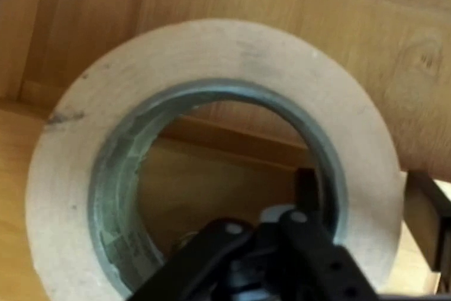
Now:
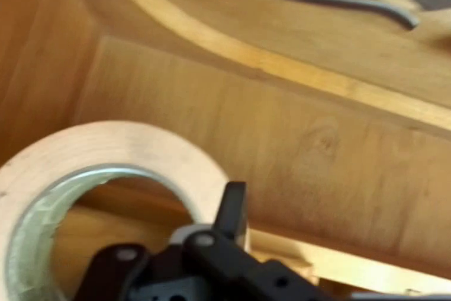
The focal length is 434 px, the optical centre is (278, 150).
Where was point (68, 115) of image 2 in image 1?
[129, 37]
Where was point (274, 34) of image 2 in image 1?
out of view
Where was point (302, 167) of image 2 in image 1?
[398, 90]
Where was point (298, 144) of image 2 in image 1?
[392, 63]
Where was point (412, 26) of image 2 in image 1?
out of view
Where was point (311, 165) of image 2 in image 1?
[409, 88]
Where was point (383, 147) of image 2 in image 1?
out of view
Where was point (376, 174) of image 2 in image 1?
out of view
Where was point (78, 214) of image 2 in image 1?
[159, 146]
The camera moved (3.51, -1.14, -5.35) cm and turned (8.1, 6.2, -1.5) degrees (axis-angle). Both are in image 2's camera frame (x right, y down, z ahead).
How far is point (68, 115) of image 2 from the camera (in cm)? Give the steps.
In image 1: (129, 37)
Lens distortion: small
Corrected for the turn = (129, 37) rotated by (-8.1, -6.2, 1.5) degrees = (82, 93)
Parallax in y = 93 - 115 = -22 px
Pixels from centre = 93 - 150 = -57 px
Depth = (focal length × move down - pixels from centre × move ahead) / parallax = (434 × (-1.14) - (-57) × (-5.35)) / (-22) = (-494.76 - 304.95) / (-22) = -799.71 / (-22) = 36.4 cm
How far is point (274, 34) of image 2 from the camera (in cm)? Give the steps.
In image 1: out of view, so can't triangulate
Estimated depth ≈ 33.4 cm
